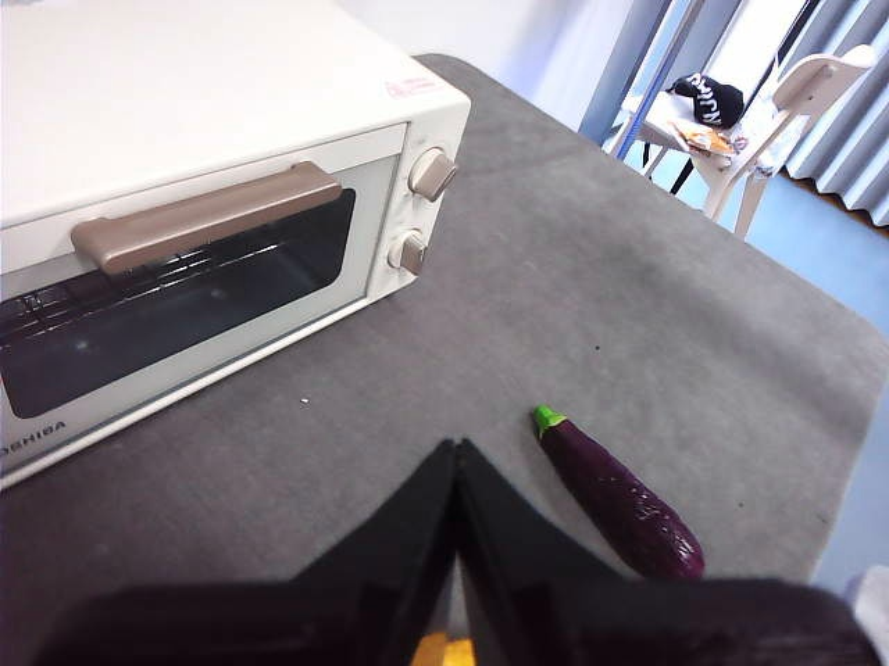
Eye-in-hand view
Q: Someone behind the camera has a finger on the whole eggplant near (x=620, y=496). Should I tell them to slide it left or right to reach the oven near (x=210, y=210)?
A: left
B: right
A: A: left
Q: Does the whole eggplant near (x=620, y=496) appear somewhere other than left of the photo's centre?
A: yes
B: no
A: A: yes
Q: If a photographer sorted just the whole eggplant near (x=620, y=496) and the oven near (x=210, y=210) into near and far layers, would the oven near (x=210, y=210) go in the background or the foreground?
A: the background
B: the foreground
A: B: the foreground
